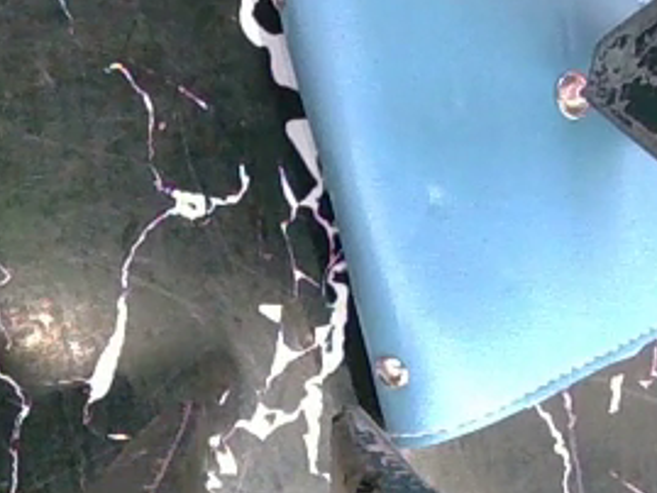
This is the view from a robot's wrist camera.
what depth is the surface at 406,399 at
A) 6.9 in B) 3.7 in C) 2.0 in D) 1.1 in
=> A
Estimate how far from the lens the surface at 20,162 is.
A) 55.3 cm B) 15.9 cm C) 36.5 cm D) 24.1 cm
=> B
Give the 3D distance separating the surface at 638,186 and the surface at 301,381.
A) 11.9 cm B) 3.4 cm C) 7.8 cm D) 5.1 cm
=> C
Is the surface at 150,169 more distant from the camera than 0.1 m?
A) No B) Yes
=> B
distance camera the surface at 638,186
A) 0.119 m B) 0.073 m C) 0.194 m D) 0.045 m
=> C
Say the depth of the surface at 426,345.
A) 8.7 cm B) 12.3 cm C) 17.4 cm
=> C
